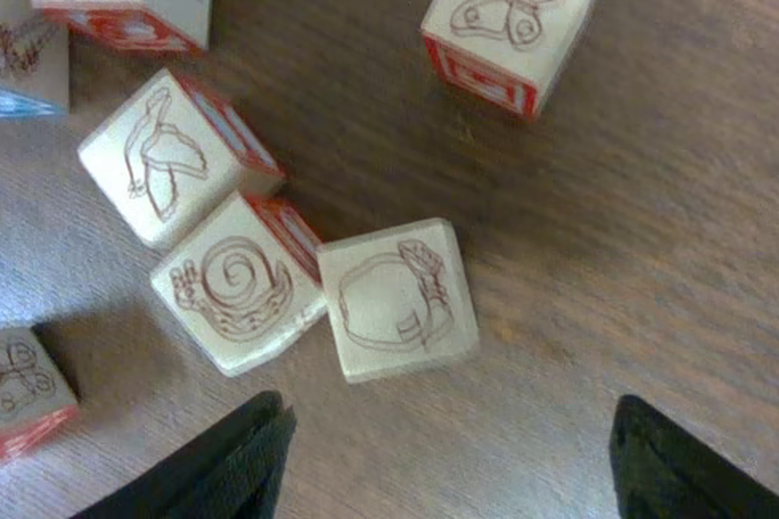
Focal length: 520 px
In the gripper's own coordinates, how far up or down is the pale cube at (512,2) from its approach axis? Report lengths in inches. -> up by 2.7 in
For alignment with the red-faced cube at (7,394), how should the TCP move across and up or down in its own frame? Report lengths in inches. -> left by 4.6 in / down by 1.0 in
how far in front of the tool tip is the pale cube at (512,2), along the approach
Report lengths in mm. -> 57 mm
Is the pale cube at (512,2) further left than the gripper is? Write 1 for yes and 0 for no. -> 0
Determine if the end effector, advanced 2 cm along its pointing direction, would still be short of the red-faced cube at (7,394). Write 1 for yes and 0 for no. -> 1
